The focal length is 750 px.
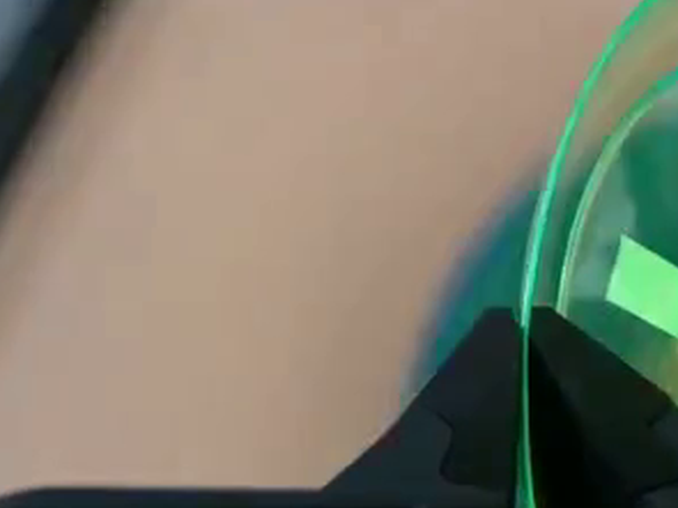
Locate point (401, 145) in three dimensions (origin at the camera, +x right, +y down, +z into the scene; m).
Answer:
(0.023, -0.039, 0.270)

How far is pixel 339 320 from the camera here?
0.814 ft

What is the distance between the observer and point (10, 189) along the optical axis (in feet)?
0.90

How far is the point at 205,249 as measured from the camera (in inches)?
10.24

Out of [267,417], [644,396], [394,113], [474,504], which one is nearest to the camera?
[474,504]

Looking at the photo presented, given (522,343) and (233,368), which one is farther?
(233,368)

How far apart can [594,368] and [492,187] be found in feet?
0.61

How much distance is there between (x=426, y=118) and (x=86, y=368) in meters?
0.14

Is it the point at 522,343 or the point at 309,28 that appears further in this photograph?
the point at 309,28

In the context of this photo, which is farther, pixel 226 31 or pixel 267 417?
pixel 226 31

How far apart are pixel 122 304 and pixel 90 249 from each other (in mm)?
23

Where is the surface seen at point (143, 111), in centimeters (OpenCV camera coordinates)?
(-7.0, -5.3, 28.2)

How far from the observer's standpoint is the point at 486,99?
0.27 metres

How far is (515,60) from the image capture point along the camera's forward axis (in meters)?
0.28

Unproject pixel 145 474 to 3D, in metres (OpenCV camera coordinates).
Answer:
(-0.056, 0.065, 0.235)

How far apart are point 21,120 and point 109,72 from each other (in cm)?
3.6

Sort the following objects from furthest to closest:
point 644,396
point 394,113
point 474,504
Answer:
point 394,113 > point 644,396 > point 474,504

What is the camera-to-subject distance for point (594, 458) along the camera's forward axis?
6.6 centimetres

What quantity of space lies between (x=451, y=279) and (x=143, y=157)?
117mm

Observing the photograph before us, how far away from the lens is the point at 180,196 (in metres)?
0.27

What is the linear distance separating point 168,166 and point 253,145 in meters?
0.03

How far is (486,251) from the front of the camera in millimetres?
250

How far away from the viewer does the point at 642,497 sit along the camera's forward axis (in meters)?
0.06
